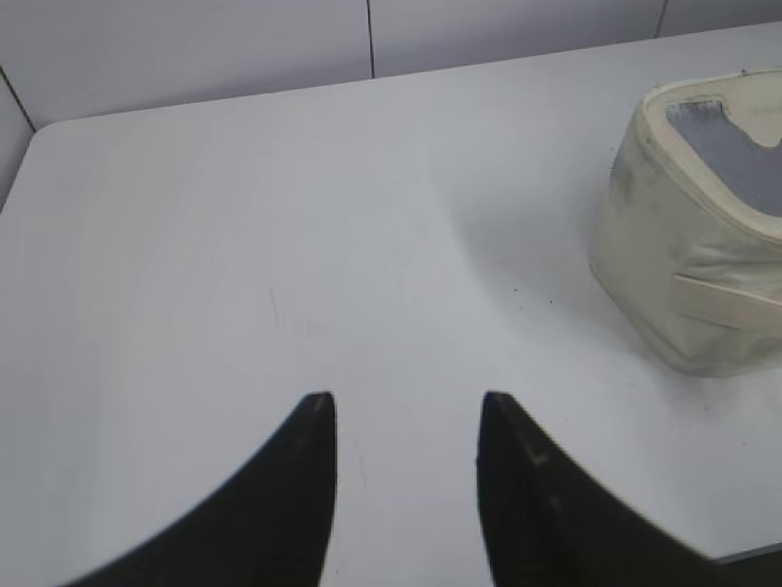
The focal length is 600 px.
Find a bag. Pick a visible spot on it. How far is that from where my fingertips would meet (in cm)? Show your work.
Where the fingertips would meet: at (404, 451), depth ≈ 12.0 cm
Bag: at (688, 251), depth ≈ 35.4 cm
Forward = object depth - fingertip depth = 35.4 - 12.0 = 23.4 cm
Right of the fingertips ≈ 17.1 cm
Down from the fingertips ≈ -4.8 cm
Total distance = sqrt(forward^2 + right^2 + down^2) = sqrt(23.4^2 + 17.1^2 + (-4.8)^2) = 29.4 cm
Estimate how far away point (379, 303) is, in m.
0.469
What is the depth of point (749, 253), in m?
0.332
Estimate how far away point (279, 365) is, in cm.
43.2
